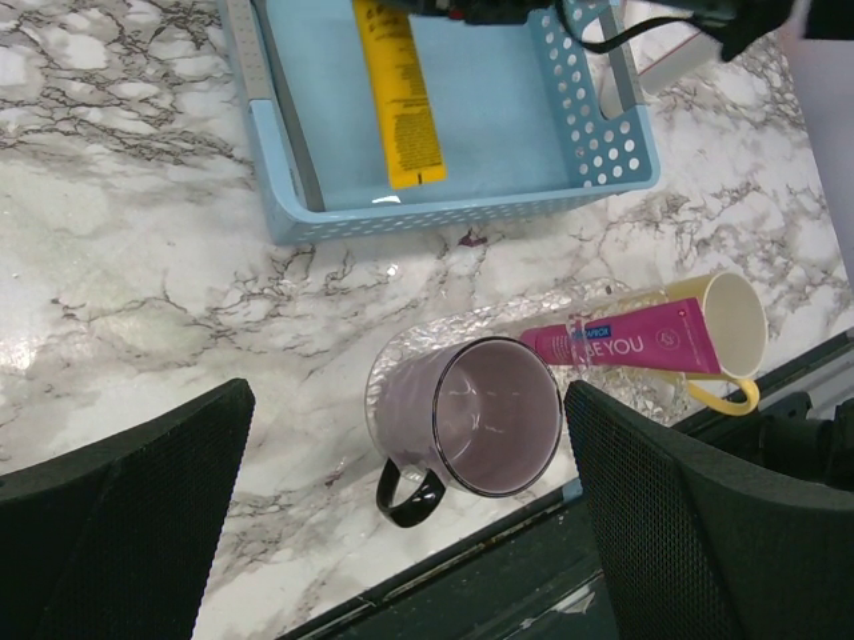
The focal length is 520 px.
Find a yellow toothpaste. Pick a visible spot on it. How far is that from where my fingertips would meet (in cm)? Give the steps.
Where the fingertips would meet: at (407, 392), depth ≈ 14.9 cm
Yellow toothpaste: at (407, 127), depth ≈ 30.0 cm
Ahead = object depth − fingertip depth = 30.0 − 14.9 = 15.1 cm
Right of the fingertips ≈ -0.7 cm
Down from the fingertips ≈ -13.3 cm
Total distance = √(ahead² + right² + down²) = √(15.1² + (-0.7)² + (-13.3)²) = 20.1 cm
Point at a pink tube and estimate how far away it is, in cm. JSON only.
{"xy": [665, 336], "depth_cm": 30.2}
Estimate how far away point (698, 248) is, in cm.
54.7
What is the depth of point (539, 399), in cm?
32.2
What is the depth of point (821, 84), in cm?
69.1
